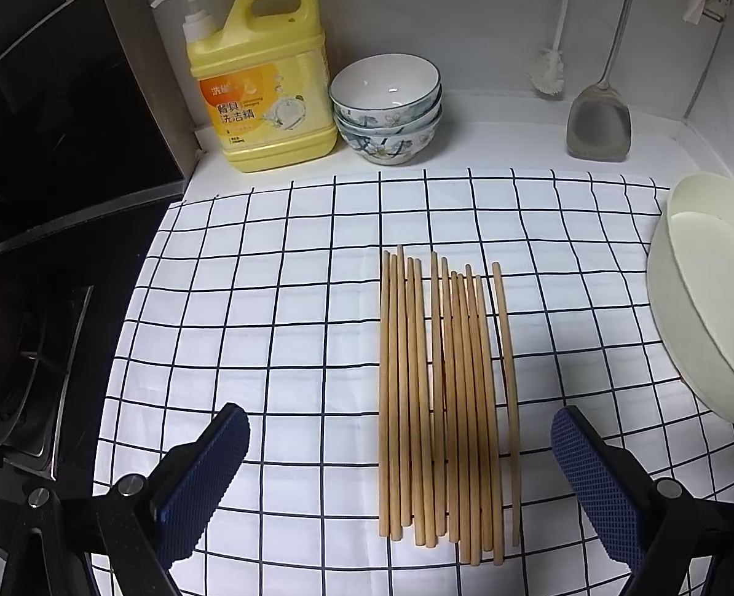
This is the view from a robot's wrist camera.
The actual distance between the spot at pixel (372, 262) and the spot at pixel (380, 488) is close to 7.6 inches.
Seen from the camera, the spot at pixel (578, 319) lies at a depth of 11.4 inches.
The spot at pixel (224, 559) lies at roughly 8.5 inches from the camera.
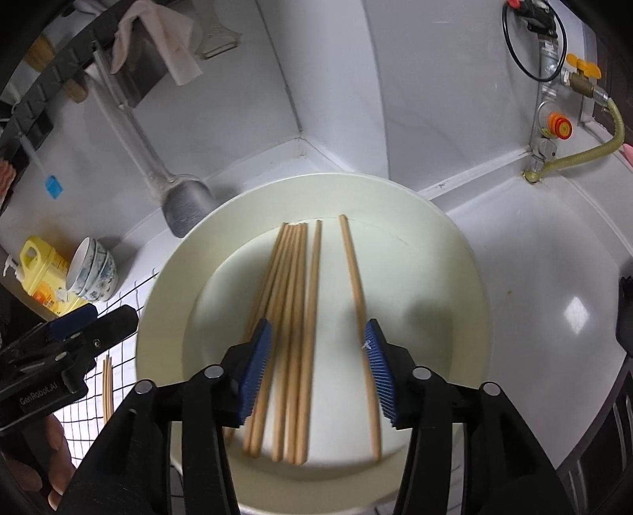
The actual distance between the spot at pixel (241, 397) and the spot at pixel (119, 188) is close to 17.8 inches.
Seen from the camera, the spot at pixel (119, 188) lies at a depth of 12.3 inches.
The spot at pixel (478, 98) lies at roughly 6.6 inches from the camera.
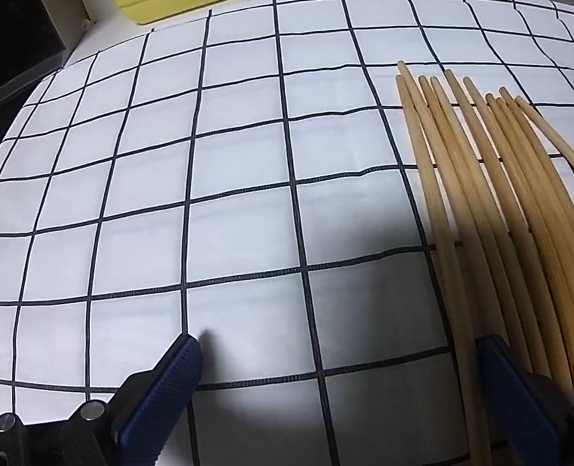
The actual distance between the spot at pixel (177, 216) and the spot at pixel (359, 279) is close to 3.2 inches.
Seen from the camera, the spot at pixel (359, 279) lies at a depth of 4.8 inches.
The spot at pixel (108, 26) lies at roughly 11.0 inches from the camera.
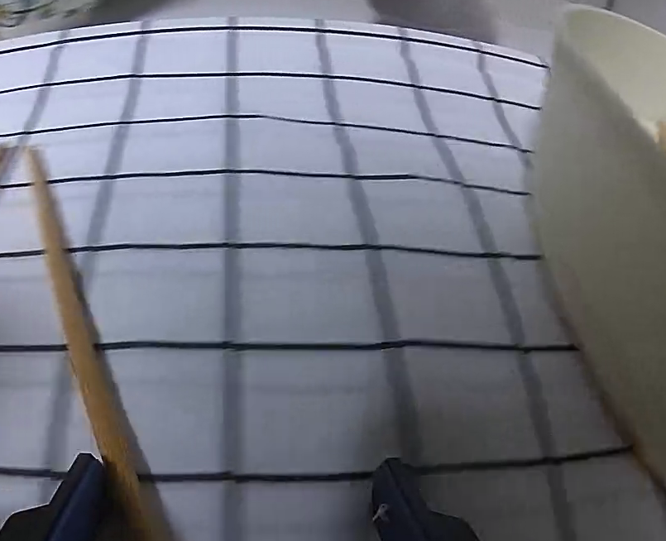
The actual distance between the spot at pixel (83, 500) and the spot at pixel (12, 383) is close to 2.1 inches.
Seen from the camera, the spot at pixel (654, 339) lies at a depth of 4.7 inches.
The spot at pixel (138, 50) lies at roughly 9.3 inches from the camera.
